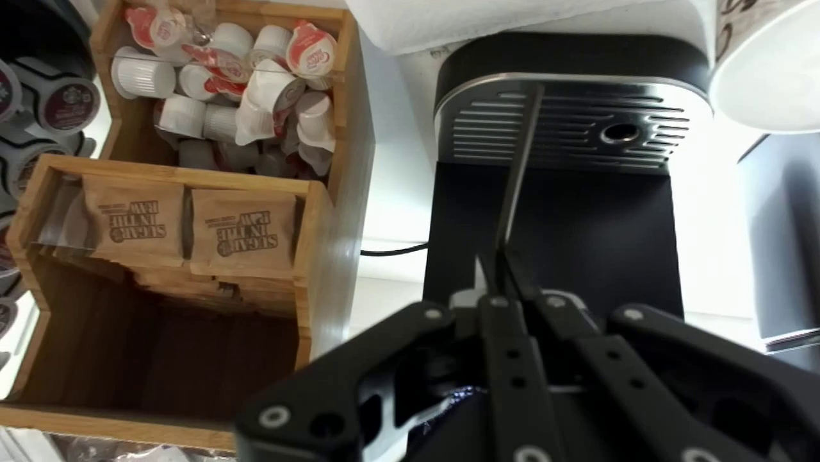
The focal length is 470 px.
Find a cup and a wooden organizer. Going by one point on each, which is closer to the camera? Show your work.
Cup: at (143, 76), depth: about 32.4 cm
Wooden organizer: at (143, 369), depth: about 38.8 cm
Depths: 32.4 < 38.8
Closer: cup
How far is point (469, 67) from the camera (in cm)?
32.1
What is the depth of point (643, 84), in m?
0.299
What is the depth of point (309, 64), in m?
0.312
